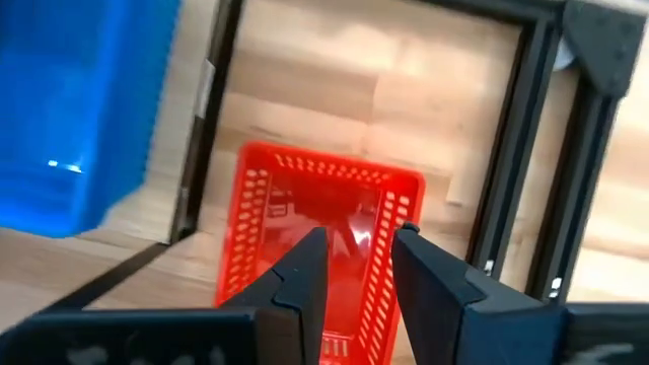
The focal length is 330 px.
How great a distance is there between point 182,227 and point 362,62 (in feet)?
0.618

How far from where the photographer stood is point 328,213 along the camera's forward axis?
26.2cm

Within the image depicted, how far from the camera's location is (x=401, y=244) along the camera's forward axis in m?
0.093

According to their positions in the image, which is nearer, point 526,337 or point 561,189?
point 526,337

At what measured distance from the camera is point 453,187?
26.7 cm

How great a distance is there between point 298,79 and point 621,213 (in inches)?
11.44

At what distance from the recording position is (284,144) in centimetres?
25.7

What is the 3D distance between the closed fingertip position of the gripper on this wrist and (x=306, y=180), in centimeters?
15.4

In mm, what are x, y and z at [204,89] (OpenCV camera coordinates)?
(-93, -69, 241)

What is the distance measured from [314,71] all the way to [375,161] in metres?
0.084

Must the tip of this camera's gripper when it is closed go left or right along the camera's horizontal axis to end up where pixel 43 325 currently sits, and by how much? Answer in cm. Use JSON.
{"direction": "left", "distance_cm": 4.1}

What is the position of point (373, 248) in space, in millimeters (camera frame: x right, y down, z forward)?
(34, 52, 264)

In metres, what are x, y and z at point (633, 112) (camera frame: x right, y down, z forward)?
(0.250, -0.060, 0.270)

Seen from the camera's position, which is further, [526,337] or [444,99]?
[444,99]

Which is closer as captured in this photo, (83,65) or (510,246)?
(83,65)

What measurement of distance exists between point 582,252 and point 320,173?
0.229 meters

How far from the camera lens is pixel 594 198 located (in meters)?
0.272

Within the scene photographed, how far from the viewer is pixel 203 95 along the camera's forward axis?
243 mm

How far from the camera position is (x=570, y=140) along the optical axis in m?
0.258

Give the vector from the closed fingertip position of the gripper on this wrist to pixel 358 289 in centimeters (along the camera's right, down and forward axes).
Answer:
(1.2, 6.7, 15.9)

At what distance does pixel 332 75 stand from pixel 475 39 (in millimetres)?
116

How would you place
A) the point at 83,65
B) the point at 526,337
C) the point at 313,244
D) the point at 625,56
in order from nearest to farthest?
the point at 526,337 → the point at 313,244 → the point at 83,65 → the point at 625,56

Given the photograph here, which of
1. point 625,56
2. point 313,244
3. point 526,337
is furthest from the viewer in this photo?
point 625,56

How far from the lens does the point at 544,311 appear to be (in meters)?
0.043

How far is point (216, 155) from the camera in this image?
25.4 cm

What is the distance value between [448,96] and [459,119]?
0.066ft

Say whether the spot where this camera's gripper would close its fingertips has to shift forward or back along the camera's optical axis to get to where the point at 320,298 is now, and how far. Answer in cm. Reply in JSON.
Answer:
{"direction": "back", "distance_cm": 2.9}
